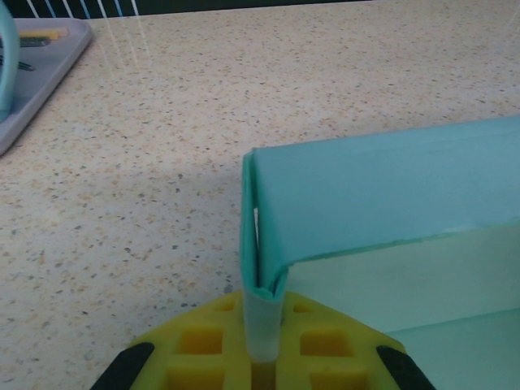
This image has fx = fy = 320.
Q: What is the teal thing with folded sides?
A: It looks like an open box made of folded paper.
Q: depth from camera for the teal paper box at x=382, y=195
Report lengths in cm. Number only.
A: 5.9
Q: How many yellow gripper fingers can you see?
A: I can see two yellow gripper fingers.
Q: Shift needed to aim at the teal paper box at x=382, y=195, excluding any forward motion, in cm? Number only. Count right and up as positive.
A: (+2.2, +4.6)
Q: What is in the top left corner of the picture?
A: There is a pale grey-purple tray with a few small items on it, partly cut off by the edge of the picture.
